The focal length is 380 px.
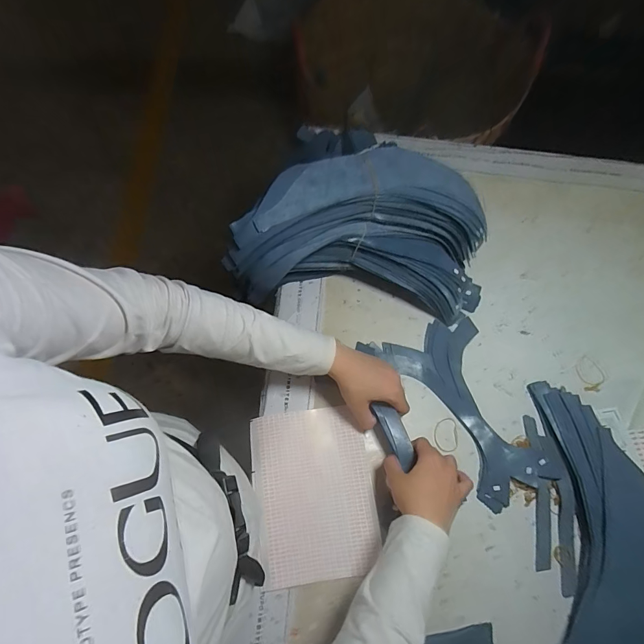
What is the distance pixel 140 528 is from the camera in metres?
0.19

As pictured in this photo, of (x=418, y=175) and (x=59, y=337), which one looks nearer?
(x=59, y=337)

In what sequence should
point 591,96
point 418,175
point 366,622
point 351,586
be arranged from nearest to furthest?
point 366,622
point 351,586
point 418,175
point 591,96

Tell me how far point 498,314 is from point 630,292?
0.21m

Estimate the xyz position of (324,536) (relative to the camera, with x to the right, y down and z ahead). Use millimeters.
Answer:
(4, 266, 446)

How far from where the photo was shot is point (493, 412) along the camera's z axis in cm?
52.1

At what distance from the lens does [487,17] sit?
1.40 meters

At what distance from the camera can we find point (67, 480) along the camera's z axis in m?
0.17

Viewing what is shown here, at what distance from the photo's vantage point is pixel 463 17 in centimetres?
143.7

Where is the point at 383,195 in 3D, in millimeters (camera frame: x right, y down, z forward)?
(74, -149, 471)

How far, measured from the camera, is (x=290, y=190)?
44.9cm

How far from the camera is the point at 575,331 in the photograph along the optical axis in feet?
1.89

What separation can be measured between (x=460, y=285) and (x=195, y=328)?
13.82 inches

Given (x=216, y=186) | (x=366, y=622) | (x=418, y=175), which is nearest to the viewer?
(x=366, y=622)

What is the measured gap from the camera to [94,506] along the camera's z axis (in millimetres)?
178

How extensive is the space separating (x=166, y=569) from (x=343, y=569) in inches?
11.73

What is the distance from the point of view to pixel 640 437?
1.640ft

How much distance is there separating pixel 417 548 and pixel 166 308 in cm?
33.4

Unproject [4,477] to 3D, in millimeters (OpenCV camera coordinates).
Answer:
(-133, 65, 151)

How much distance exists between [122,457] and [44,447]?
4.2cm

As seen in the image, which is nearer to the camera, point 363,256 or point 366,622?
point 366,622

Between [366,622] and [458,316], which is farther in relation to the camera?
[458,316]

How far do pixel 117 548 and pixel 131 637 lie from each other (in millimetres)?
39
